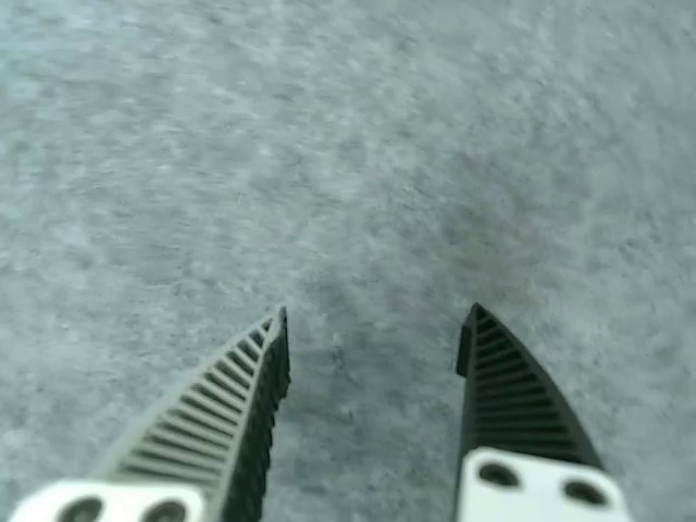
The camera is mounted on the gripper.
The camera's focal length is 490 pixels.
please estimate depth for point <92, 276>
Answer:
0.139 m
Guess how far point <409, 265> is from the lens.
Answer:
0.158 m
From the camera's point of view, is point <481, 26> or point <72, 156> farther away?
Answer:
Point <481, 26>
What's the z-distance of point <172, 442> from the camera?
Answer:
0.086 m
What's the range from the camera to point <250, 38>?
Answer:
0.156 m
Estimate the distance between the camera and point <319, 236>.
Answer:
0.153 m
